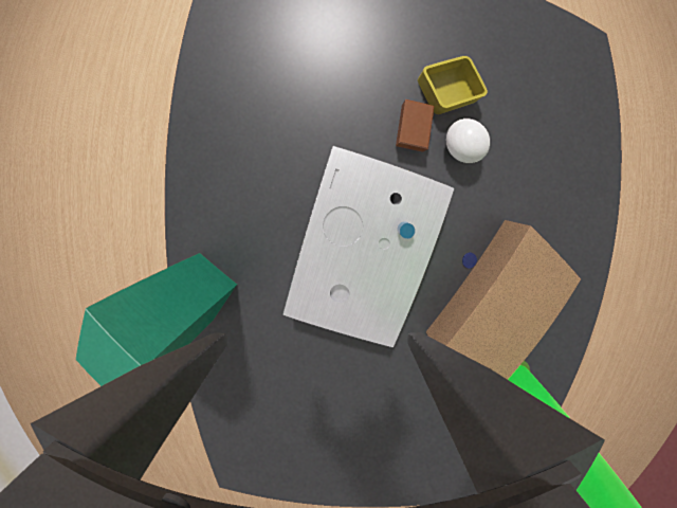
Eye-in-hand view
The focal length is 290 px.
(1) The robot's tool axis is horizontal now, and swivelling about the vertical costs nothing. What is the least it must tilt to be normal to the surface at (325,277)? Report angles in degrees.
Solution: 90 degrees
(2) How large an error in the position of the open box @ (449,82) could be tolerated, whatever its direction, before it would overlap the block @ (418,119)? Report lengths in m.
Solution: 0.006 metres
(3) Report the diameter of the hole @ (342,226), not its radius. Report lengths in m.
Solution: 0.046 metres
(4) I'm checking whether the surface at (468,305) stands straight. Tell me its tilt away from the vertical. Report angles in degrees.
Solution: 0 degrees
